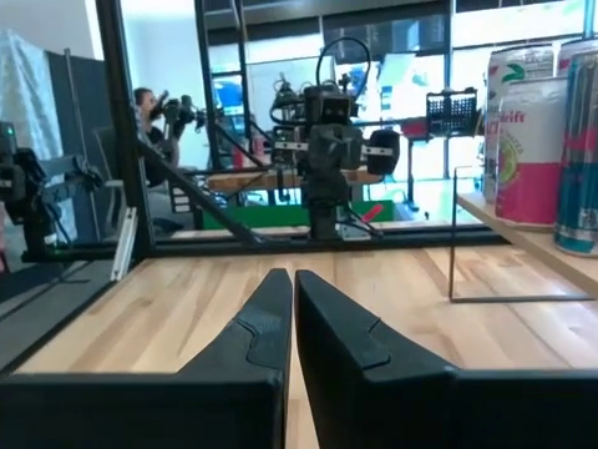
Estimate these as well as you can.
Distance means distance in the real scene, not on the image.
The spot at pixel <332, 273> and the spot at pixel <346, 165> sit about 19.7cm from each other.
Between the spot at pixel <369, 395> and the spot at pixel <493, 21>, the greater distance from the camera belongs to the spot at pixel <493, 21>.
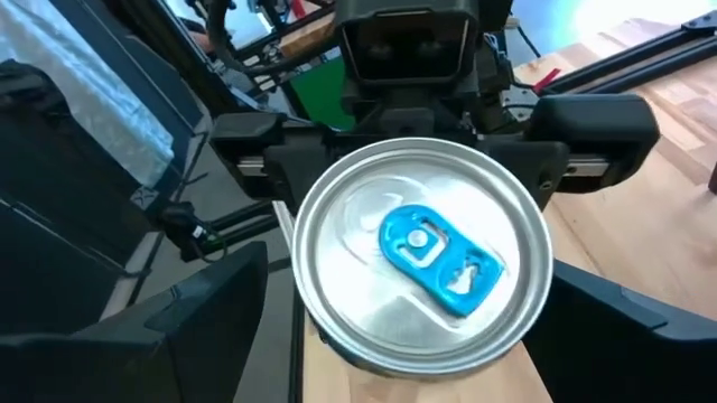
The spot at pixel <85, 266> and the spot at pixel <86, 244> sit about 14.8cm from each other.
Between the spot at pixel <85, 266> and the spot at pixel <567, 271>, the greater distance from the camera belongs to the spot at pixel <85, 266>.
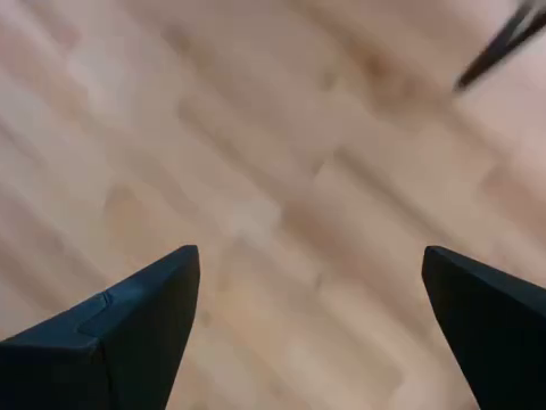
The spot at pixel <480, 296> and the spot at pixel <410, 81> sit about 33.9cm from each other.
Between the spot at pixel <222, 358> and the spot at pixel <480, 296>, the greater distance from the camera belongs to the spot at pixel <222, 358>.
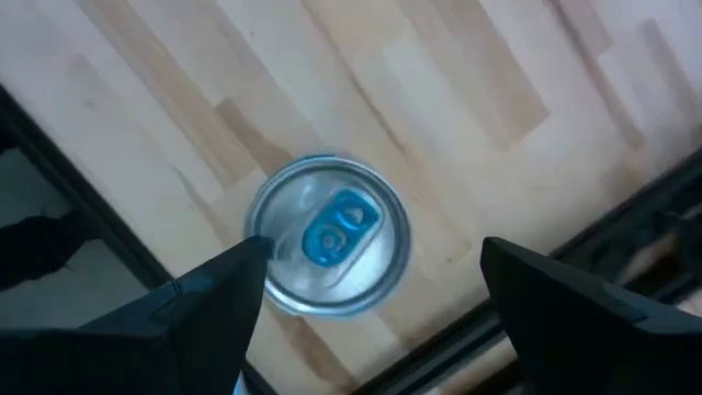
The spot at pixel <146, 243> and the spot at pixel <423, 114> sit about 21.4cm from each other.
